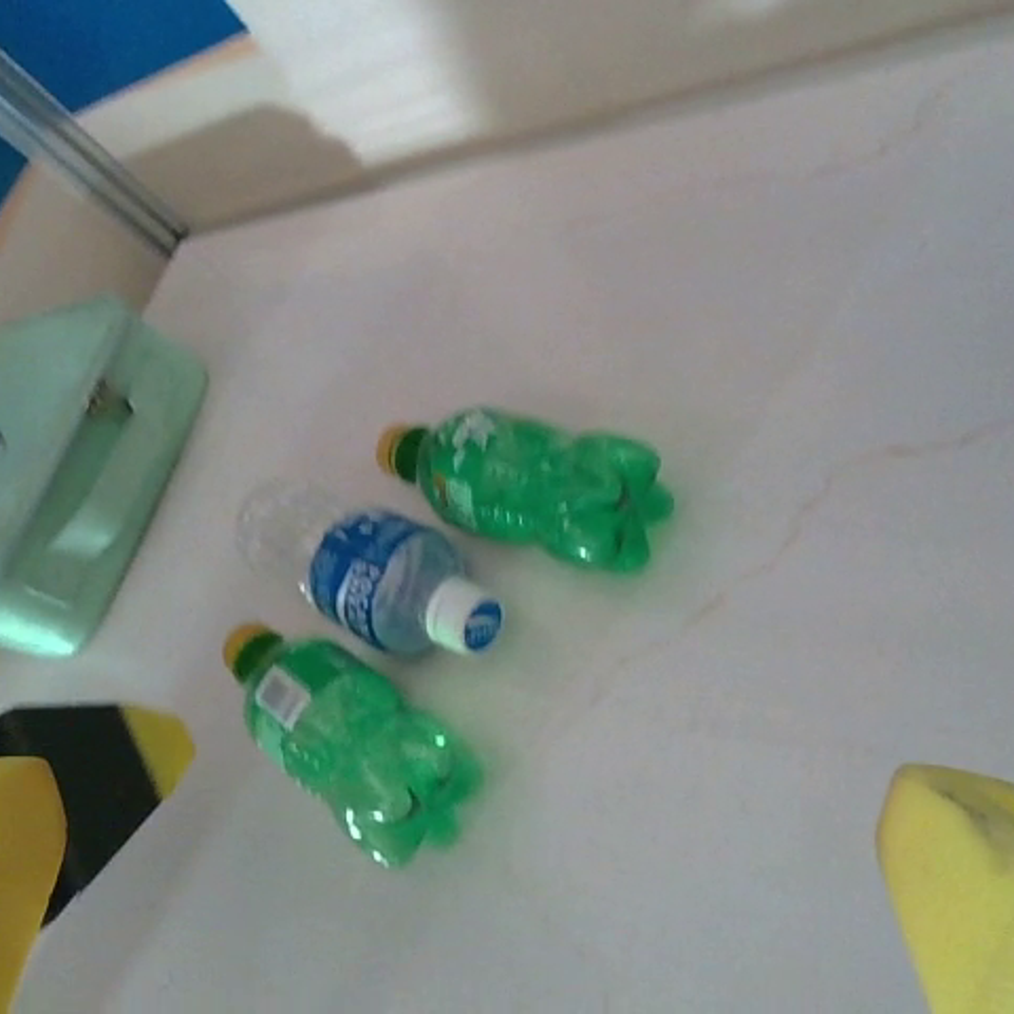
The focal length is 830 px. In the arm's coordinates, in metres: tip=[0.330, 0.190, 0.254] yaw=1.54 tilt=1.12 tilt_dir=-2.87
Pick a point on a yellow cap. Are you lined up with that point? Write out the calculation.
Yellow cap: pixel (243, 643)
Where the gripper would land if lowered vertically: (849, 956)
Offset right in the picture ≈ -0.259 m
Offset up in the picture ≈ 0.150 m
Picture right, in the arm's axes = (cos(yaw), sin(yaw)) = (cos(1.54), sin(1.54)) = (0.031, 1.000)
Picture up, in the arm's axes = (-sin(yaw), cos(yaw)) = (-1.000, 0.031)
Move = offset right · picture right + offset up · picture up = -0.259 · (0.031, 1.000) + 0.150 · (-1.000, 0.031) = (-0.158, -0.254) m
Goal = tip + move = (0.330, 0.190) + (-0.158, -0.254) = (0.172, -0.064) m
Distance to move = √((-0.158)² + (-0.254)²) = 0.299 m
Lined up (within 0.02 m)? 0.299 ≥ 0.02, so no
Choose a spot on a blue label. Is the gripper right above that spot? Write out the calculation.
Blue label: pixel (370, 579)
Where the gripper would land if lowered vertically: (849, 956)
Offset right in the picture ≈ -0.161 m
Offset up in the picture ≈ 0.152 m
Picture right, in the arm's axes = (cos(yaw), sin(yaw)) = (cos(1.54), sin(1.54)) = (0.031, 1.000)
Picture up, in the arm's axes = (-sin(yaw), cos(yaw)) = (-1.000, 0.031)
Move = offset right · picture right + offset up · picture up = -0.161 · (0.031, 1.000) + 0.152 · (-1.000, 0.031) = (-0.157, -0.156) m
Goal = tip + move = (0.330, 0.190) + (-0.157, -0.156) = (0.173, 0.034) m
Distance to move = √((-0.157)² + (-0.156)²) = 0.221 m
Lined up (within 0.02 m)? 0.221 ≥ 0.02, so no
